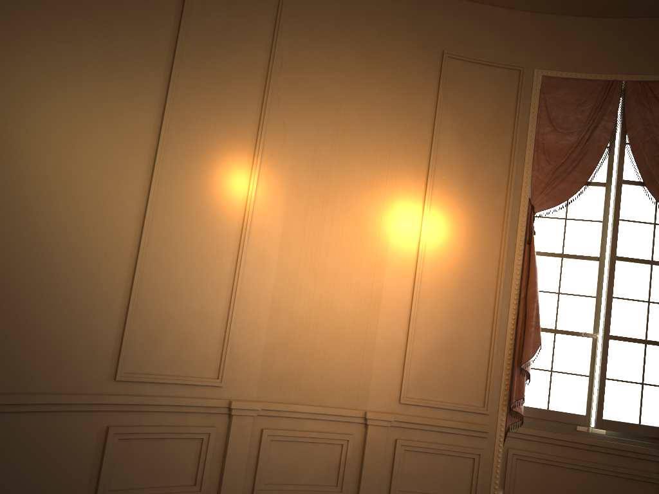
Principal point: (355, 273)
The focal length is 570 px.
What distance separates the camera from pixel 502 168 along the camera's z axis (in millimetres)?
4567

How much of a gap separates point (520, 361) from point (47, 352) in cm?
318

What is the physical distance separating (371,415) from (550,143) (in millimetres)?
2562

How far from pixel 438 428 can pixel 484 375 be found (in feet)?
1.75

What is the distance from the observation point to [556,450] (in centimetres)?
447

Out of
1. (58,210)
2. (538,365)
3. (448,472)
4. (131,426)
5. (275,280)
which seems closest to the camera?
(58,210)

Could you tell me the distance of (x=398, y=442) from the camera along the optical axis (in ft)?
13.9

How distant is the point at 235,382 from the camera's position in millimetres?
3823

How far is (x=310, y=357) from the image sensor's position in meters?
4.09

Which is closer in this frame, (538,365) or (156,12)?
(156,12)

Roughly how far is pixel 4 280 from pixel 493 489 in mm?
3509

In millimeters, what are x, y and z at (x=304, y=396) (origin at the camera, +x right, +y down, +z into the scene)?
(-364, 877, 4062)

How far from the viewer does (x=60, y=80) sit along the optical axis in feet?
9.92

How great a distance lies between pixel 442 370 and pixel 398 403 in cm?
42

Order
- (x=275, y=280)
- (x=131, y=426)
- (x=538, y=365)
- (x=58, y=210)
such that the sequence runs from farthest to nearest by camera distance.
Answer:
1. (x=538, y=365)
2. (x=275, y=280)
3. (x=131, y=426)
4. (x=58, y=210)

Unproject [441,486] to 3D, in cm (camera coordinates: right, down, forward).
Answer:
(64, 160, 427)

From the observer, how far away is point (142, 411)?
3.44 metres

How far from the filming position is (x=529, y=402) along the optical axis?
457 cm

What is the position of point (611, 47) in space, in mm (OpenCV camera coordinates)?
(2069, -1834, 4628)

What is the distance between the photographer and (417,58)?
4547 millimetres

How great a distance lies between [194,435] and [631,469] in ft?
10.6

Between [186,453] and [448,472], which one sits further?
[448,472]

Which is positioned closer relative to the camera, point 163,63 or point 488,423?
point 163,63
